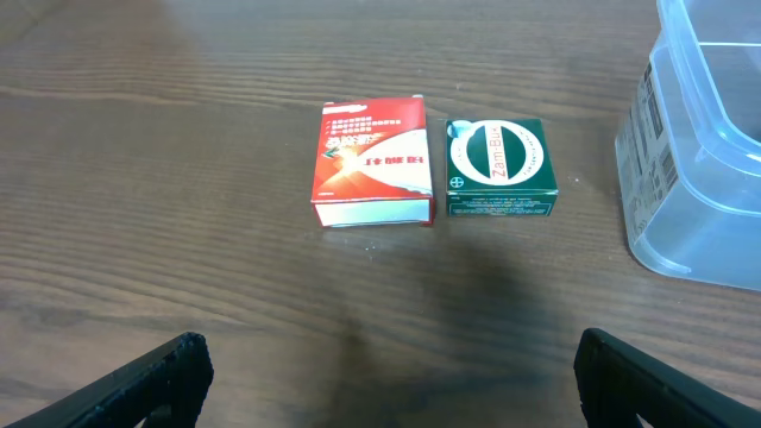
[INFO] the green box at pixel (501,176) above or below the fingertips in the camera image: above
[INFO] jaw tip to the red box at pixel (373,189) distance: 14.0 centimetres
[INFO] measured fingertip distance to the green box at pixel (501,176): 15.9 centimetres
